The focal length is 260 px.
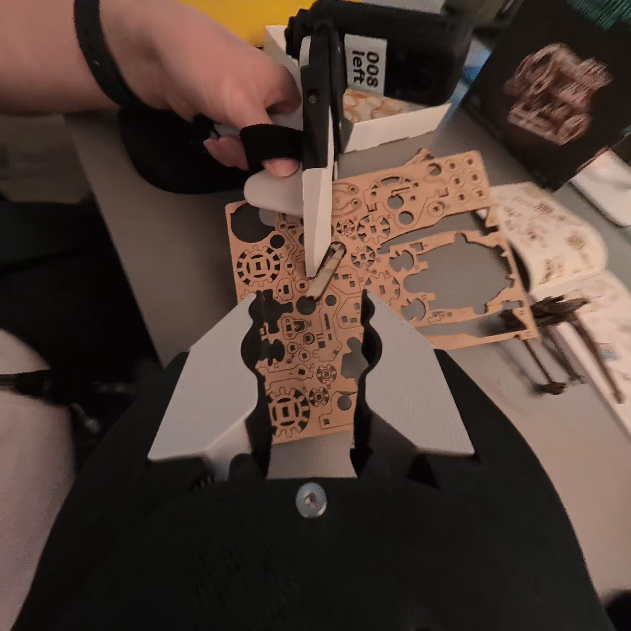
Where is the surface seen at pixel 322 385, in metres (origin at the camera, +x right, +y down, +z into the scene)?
(0.005, 0.044, 0.169)

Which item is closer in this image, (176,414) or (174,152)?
(176,414)

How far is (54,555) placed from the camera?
47 millimetres

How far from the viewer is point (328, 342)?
6.80 inches

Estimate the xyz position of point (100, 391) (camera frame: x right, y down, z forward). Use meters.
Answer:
(-0.214, 0.075, 0.262)

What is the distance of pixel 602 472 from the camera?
0.215 m

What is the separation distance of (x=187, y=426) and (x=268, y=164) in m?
0.160

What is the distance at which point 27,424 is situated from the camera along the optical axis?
0.186m

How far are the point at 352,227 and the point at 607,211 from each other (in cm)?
45.7

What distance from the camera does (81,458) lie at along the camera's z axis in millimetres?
232

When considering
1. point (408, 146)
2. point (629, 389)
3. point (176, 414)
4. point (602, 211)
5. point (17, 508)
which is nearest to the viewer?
point (176, 414)

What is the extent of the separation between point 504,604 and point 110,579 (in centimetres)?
5.9

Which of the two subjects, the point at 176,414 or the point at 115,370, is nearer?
the point at 176,414

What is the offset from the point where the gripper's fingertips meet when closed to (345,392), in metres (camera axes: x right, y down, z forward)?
(0.021, 0.062, 0.016)

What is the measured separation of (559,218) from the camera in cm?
32.9

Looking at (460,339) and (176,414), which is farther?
(460,339)

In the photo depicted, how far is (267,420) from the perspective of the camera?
77mm

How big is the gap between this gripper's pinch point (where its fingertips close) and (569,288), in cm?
32.0

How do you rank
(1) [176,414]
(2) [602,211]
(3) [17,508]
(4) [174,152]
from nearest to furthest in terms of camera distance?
(1) [176,414]
(3) [17,508]
(4) [174,152]
(2) [602,211]

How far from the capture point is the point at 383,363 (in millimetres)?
86

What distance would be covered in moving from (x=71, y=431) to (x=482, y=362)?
362 millimetres

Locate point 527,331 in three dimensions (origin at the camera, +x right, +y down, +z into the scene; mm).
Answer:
(138, 10, 172)

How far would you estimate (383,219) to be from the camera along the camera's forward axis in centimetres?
18.5

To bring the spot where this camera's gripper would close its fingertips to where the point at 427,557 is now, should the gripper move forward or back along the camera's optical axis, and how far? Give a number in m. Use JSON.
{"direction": "back", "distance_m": 0.110}

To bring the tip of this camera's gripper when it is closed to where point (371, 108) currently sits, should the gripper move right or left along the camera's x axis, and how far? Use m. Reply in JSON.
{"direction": "right", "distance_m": 0.077}

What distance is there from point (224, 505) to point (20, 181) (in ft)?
4.977

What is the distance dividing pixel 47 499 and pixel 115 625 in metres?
0.229
